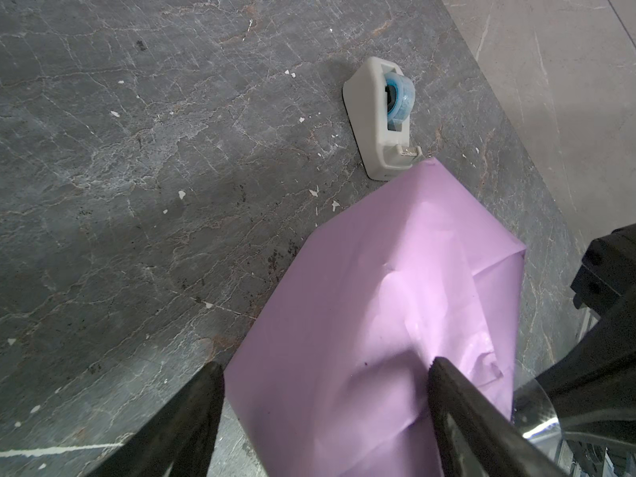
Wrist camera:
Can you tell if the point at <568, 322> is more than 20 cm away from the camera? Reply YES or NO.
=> YES.
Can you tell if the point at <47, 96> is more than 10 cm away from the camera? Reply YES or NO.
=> YES.
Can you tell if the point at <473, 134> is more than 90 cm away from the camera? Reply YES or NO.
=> NO.
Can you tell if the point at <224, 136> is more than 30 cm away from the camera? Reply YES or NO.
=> NO.
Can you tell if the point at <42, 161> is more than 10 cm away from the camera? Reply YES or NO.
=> YES.
